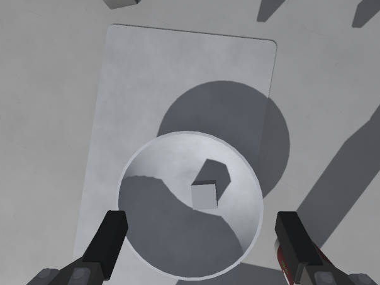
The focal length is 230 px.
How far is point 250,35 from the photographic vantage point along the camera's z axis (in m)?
0.261

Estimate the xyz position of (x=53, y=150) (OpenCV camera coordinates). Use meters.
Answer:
(-0.178, 0.011, 0.299)

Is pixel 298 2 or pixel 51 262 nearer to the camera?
pixel 298 2

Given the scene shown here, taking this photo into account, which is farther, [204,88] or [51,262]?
[51,262]

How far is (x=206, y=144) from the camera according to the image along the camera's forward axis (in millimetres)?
244

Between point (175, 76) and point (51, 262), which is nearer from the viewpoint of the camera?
point (175, 76)

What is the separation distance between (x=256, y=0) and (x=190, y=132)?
0.175 m

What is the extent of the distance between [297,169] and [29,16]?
38.9cm

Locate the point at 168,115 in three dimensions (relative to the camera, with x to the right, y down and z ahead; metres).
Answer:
(-0.026, -0.033, 0.275)

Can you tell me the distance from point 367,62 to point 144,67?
9.85 inches

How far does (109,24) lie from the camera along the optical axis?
0.285 m

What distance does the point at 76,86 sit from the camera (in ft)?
0.960

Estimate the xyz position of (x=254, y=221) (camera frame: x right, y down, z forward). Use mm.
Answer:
(64, 78, 227)

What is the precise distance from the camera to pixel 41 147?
0.301m

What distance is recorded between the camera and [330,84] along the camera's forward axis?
249 mm

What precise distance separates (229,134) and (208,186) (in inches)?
2.62

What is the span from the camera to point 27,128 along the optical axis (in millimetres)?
304

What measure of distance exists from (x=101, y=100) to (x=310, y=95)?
0.248 metres

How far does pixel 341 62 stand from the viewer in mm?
247

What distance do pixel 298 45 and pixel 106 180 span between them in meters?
0.277

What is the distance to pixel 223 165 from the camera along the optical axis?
0.253 m
